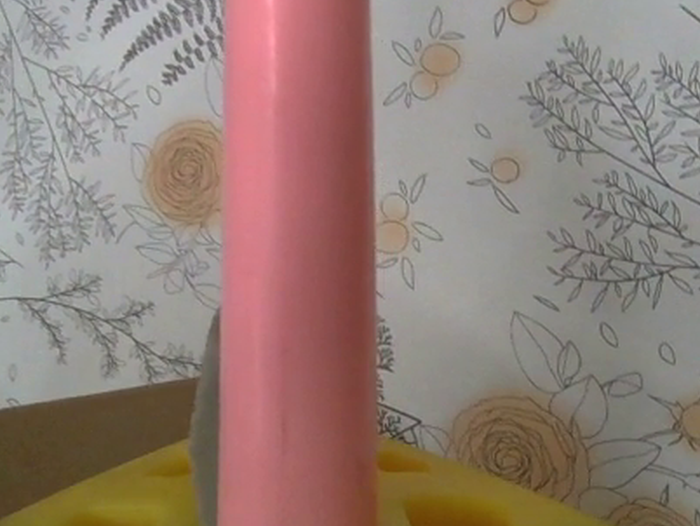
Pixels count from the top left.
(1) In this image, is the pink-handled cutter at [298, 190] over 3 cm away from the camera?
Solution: Yes.
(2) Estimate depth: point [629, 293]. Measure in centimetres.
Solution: Approx. 21 cm.
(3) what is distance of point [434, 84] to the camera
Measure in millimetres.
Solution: Approx. 227 mm.
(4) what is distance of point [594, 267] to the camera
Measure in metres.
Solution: Approx. 0.21 m.
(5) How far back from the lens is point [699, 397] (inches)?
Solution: Approx. 8 in.
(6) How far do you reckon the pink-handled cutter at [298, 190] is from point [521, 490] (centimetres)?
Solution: Approx. 5 cm.
